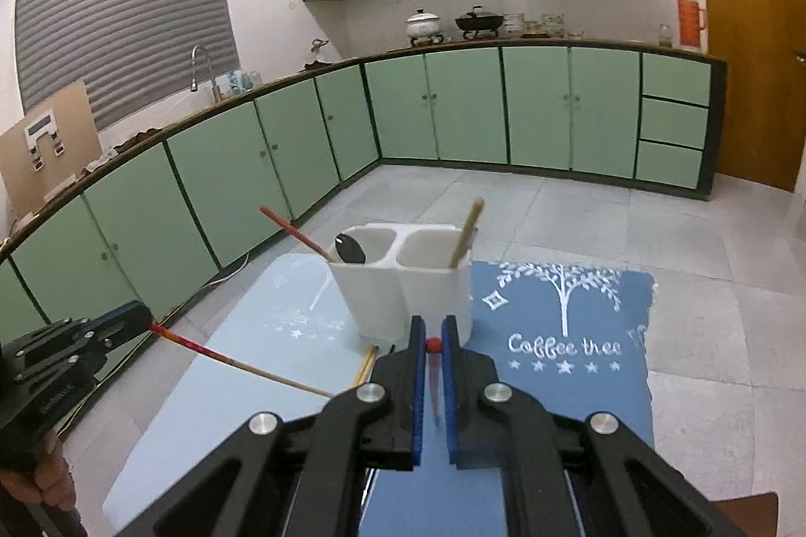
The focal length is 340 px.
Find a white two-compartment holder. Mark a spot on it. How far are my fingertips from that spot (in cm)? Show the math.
Where the fingertips would meet: at (435, 337), depth ≈ 12.9 cm
White two-compartment holder: at (408, 277), depth ≈ 32.5 cm
Forward = object depth − fingertip depth = 32.5 − 12.9 = 19.6 cm
Right of the fingertips ≈ -2.4 cm
Down from the fingertips ≈ -0.4 cm
Distance = √(forward² + right² + down²) = √(19.6² + (-2.4)² + (-0.4)²) = 19.8 cm
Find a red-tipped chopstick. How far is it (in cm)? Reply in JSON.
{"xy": [308, 242], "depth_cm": 32.1}
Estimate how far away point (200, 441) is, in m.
0.287
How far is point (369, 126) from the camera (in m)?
2.207
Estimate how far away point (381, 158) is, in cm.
238.4
